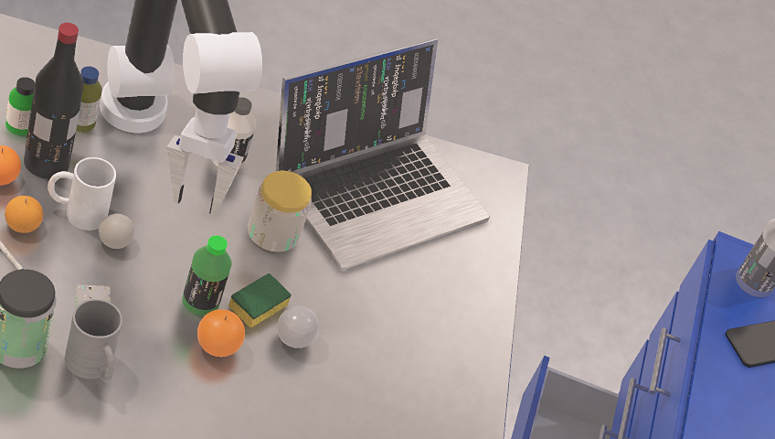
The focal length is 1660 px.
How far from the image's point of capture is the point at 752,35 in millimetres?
4667

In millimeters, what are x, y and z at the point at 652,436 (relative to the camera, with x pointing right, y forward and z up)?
(445, 2779, -364)

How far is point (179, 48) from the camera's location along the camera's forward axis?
13.171ft

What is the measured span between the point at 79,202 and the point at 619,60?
214.0cm

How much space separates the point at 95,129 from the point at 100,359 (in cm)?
52.6

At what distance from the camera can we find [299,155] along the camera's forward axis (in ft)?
9.384

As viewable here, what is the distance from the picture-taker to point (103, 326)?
2512 mm

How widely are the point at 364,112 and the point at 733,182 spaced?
5.296 ft

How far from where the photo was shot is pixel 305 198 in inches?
106.53

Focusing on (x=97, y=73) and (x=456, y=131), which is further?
(x=456, y=131)

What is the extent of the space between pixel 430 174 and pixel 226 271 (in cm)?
53.9

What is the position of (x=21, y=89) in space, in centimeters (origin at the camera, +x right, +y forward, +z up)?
(-60.2, 272.3, 21.4)

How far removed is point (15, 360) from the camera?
245.7cm

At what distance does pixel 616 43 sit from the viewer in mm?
4479

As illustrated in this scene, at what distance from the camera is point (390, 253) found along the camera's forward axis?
281.9cm

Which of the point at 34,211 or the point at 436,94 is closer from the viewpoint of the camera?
the point at 34,211

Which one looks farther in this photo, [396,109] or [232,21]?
[396,109]
